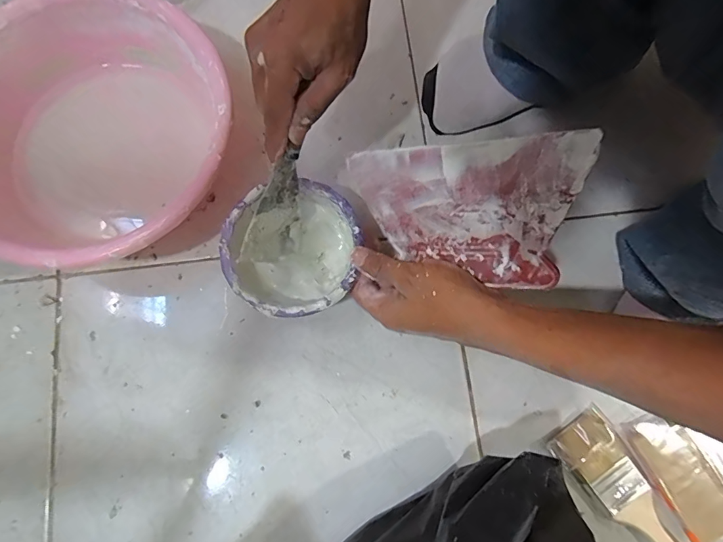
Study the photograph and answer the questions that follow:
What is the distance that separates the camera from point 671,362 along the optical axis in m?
0.248

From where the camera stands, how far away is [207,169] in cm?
35.8

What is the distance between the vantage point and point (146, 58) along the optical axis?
43.7 centimetres

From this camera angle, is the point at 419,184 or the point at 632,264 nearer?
the point at 419,184

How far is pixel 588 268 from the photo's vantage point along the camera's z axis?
0.461 metres

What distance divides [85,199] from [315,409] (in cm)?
32.8

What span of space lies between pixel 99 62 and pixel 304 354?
384 mm

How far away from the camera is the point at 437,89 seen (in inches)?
17.66

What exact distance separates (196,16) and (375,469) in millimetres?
534

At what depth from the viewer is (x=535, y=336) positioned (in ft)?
0.962

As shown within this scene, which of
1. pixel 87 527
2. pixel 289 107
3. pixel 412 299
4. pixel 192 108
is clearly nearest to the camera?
pixel 289 107

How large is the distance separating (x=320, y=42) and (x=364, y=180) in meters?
0.103

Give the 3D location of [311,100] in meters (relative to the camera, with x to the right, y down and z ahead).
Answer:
(-0.037, -0.126, 0.302)

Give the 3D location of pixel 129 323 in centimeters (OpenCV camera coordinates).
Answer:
(-23.4, 5.2, 40.8)

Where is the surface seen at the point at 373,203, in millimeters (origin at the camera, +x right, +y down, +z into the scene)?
(10, -56, 340)

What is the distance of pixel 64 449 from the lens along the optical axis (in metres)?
0.380

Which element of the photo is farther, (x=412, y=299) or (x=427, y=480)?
(x=427, y=480)

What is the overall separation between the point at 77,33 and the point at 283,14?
0.932ft

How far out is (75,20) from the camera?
403 millimetres

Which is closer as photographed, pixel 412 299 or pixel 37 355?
pixel 412 299

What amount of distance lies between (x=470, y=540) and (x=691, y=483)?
0.776ft

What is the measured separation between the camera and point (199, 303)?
1.358ft

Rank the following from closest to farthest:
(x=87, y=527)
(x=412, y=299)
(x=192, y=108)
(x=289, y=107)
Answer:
(x=289, y=107), (x=412, y=299), (x=87, y=527), (x=192, y=108)
